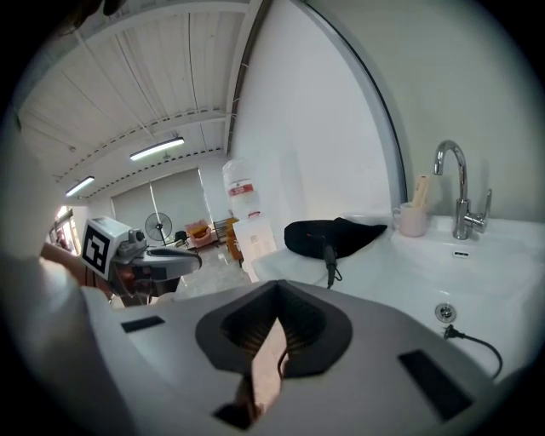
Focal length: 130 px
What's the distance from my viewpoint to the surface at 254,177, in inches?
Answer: 38.6
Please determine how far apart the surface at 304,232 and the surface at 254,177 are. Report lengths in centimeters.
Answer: 70.6
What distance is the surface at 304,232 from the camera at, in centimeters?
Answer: 43.2
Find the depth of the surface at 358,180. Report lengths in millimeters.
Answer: 498
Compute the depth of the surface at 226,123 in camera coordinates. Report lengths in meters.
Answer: 2.178
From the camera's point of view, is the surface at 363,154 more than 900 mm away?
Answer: No
